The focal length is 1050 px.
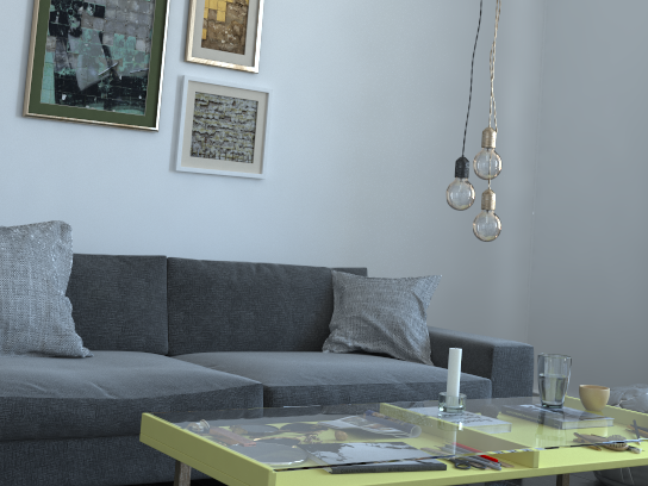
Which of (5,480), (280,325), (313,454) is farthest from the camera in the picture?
(313,454)

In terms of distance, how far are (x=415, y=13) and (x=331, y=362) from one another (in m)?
2.08

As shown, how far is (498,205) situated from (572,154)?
1.53 ft

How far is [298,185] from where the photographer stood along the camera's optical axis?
4784 mm

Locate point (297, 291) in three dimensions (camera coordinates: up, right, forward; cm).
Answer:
(-19, -11, 432)

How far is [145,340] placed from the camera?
3.95 meters

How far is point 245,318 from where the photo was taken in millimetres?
4167

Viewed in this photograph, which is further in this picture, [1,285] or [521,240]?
[521,240]

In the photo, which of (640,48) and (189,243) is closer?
(189,243)

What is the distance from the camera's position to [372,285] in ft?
14.2

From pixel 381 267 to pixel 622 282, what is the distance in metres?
1.17

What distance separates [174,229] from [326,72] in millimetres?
1041

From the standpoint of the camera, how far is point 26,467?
3015 millimetres

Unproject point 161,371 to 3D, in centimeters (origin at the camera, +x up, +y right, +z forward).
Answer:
(-40, -51, 338)

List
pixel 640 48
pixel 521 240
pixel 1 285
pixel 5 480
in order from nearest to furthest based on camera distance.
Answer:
pixel 5 480 → pixel 1 285 → pixel 640 48 → pixel 521 240

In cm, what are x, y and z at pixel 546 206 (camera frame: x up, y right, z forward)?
(19, 118, 551)

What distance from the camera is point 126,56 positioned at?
431 centimetres

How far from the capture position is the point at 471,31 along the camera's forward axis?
5.29 meters

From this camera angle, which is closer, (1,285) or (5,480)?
(5,480)

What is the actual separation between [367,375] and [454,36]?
2.24 metres

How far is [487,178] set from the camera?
260 centimetres

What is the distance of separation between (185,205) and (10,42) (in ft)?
3.19

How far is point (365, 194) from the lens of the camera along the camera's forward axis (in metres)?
4.99
